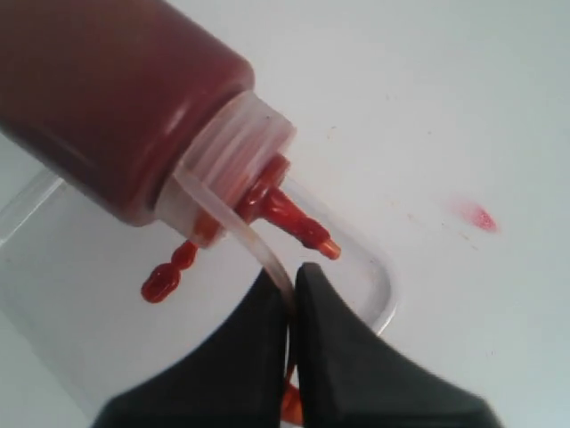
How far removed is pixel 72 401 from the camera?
28.6 centimetres

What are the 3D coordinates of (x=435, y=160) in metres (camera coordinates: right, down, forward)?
(0.104, -0.025, 0.302)

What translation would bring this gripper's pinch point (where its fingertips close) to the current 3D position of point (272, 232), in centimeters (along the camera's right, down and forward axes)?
(-0.9, -0.9, 18.1)

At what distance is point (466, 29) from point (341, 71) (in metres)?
0.097

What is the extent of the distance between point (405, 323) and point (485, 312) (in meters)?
0.048

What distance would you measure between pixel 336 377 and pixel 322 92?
0.287 m

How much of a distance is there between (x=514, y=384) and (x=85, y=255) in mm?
288

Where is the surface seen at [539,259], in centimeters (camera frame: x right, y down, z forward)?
(15.7, 3.9, 27.4)

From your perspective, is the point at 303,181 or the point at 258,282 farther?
the point at 303,181

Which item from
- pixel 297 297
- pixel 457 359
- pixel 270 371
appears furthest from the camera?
pixel 457 359

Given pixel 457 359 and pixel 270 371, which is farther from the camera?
pixel 457 359

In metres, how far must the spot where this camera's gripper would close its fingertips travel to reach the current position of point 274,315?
0.033

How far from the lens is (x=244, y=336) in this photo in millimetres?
79

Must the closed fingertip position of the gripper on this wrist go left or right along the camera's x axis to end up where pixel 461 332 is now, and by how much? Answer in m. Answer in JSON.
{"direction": "right", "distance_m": 0.105}

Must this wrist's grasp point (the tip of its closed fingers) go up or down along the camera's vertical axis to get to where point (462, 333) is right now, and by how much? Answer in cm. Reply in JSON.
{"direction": "down", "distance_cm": 4.9}

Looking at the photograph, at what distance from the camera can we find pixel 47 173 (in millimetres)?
340

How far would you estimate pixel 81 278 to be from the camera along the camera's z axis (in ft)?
1.020

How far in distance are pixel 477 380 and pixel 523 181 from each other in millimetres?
129

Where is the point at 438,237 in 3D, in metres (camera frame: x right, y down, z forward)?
(0.100, 0.027, 0.286)

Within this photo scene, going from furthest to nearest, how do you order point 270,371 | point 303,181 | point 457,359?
point 303,181
point 457,359
point 270,371

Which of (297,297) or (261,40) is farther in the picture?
(261,40)

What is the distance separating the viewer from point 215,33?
1.181ft

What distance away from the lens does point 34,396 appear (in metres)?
0.290

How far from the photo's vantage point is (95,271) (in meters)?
0.311

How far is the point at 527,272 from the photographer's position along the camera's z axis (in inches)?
10.72

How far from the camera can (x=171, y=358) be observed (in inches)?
11.24

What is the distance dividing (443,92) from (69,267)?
11.62 inches
